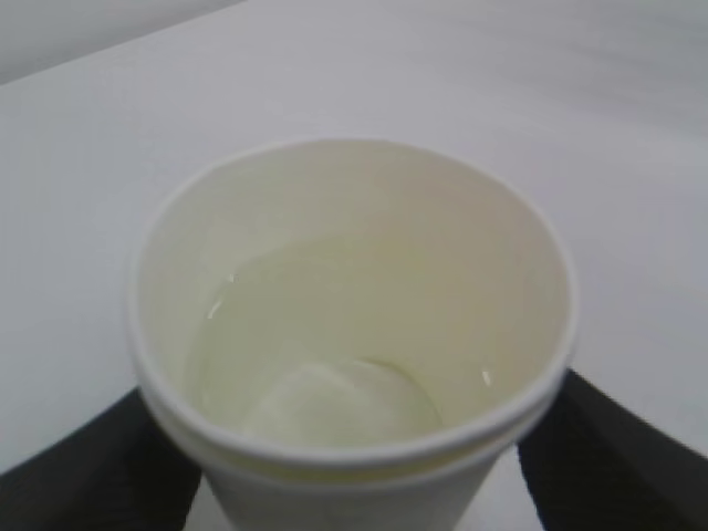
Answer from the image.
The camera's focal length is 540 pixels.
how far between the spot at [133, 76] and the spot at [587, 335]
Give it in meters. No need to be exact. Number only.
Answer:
0.32
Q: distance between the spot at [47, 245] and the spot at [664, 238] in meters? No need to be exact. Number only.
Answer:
0.27
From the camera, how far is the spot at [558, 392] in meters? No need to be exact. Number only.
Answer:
0.10
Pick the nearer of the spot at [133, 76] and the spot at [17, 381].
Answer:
spot at [17, 381]
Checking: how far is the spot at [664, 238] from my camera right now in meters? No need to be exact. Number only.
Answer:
0.24
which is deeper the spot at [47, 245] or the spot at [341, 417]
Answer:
spot at [47, 245]
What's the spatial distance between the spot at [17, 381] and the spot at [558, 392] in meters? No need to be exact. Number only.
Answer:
0.17
